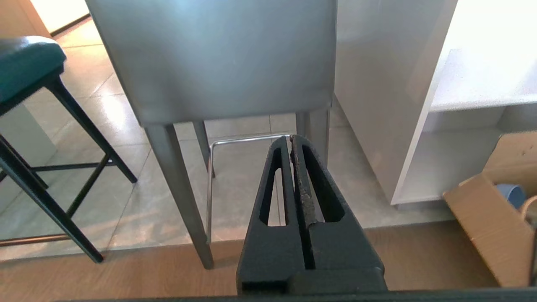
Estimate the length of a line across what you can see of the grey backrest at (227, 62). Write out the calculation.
Physical size ≈ 36.9 cm
Edges: (112, 62), (334, 62)
Size in pixels = 334 - 112 = 222 px
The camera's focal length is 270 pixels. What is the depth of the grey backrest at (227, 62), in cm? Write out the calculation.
Depth = focal length · physical size / size in pixels = 270 · 36.9 / 222 = 44.9 cm
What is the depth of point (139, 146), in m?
1.365
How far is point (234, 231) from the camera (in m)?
0.945
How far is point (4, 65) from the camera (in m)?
0.627
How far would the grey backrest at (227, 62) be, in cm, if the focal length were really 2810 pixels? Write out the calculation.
Depth = focal length · physical size / size in pixels = 2810 · 36.9 / 222 = 467.1 cm
